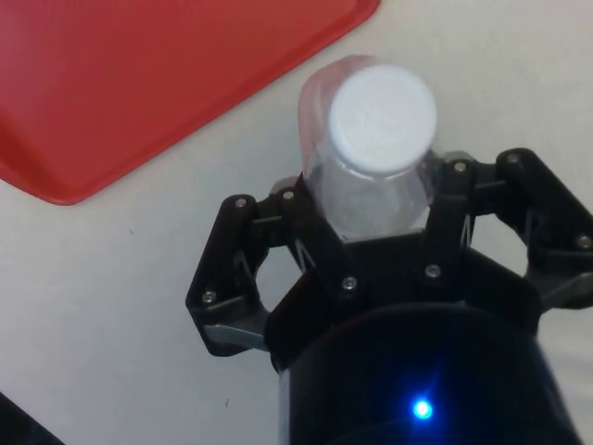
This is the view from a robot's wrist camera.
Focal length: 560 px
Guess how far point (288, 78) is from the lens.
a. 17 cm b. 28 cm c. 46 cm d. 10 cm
c
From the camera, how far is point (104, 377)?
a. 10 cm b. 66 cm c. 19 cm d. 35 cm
b
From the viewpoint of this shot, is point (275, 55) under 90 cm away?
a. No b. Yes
b
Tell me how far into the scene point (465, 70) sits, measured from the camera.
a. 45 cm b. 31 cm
a
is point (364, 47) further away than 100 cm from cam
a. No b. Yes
a
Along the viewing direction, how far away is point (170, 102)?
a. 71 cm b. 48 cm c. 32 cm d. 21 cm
b
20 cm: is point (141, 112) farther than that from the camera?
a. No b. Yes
b
